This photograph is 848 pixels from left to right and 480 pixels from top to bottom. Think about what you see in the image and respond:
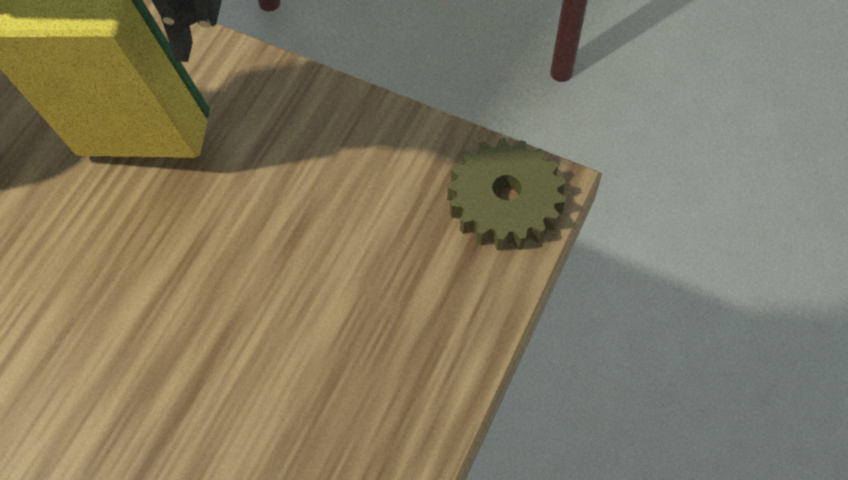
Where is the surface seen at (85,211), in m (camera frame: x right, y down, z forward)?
(-0.170, -0.014, 0.564)

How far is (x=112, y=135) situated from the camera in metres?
0.55

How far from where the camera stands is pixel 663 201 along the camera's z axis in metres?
1.29

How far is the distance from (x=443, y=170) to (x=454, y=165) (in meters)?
0.01

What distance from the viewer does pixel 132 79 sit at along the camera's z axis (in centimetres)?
49.6

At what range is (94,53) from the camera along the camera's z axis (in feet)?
1.57

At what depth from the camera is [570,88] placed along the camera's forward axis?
136.3 centimetres

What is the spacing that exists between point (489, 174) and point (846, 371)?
770 mm

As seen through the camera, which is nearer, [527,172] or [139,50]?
[139,50]

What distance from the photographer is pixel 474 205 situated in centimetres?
55.4

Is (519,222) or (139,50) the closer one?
(139,50)

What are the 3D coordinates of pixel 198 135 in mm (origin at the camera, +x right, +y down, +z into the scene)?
(-111, -52, 553)

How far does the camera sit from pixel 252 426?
0.51 meters

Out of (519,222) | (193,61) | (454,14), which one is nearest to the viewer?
(519,222)

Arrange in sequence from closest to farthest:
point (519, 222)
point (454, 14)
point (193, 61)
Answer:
point (519, 222)
point (193, 61)
point (454, 14)

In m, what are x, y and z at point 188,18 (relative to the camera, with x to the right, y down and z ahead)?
(-0.098, -0.092, 0.464)

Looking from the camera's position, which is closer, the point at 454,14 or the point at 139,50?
the point at 139,50

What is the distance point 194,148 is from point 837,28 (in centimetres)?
109.1

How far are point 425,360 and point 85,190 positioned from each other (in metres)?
0.20

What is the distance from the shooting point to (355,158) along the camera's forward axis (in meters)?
0.58

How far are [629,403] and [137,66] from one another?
800 millimetres

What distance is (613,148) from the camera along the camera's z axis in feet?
4.33

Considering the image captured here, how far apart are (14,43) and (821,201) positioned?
1.03 m
